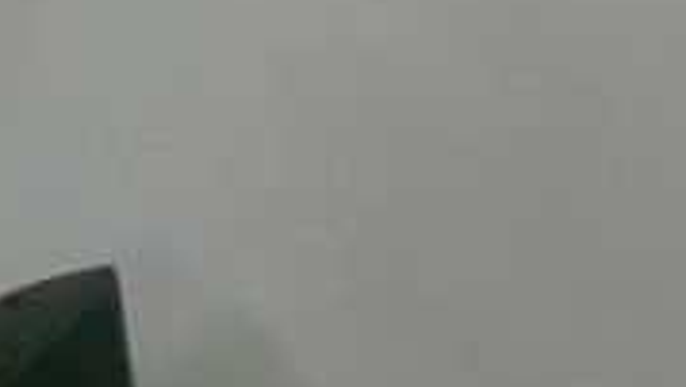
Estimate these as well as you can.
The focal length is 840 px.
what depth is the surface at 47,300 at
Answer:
8 cm
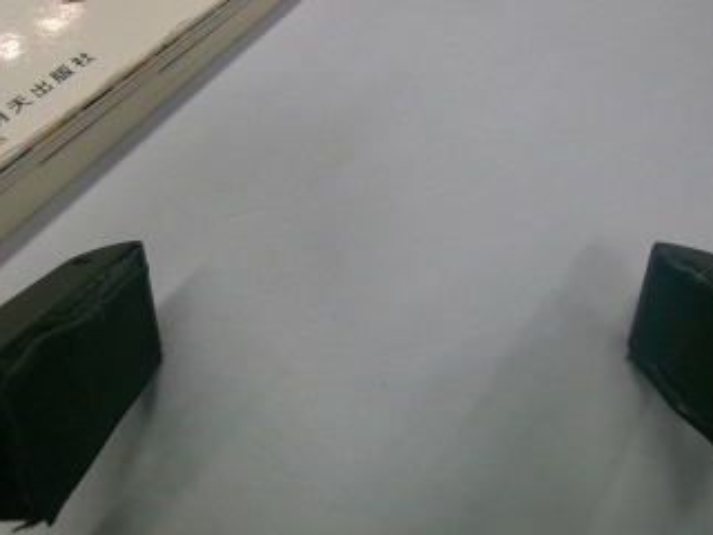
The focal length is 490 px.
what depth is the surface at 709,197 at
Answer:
11 cm
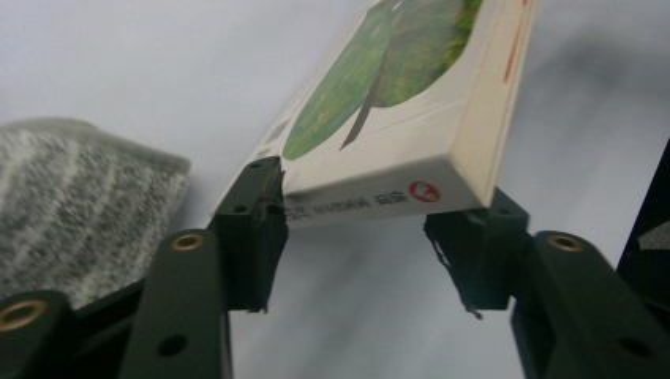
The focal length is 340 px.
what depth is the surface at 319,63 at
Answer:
22 cm
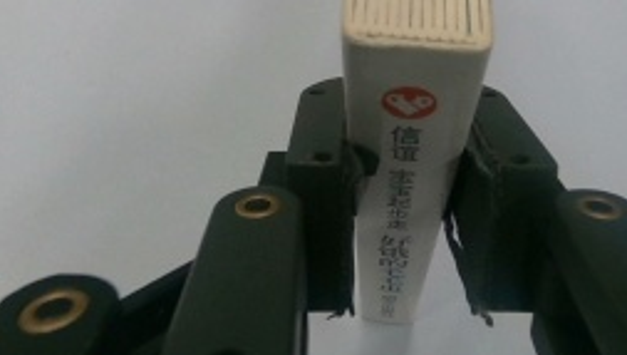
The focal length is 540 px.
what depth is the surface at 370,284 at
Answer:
13 cm
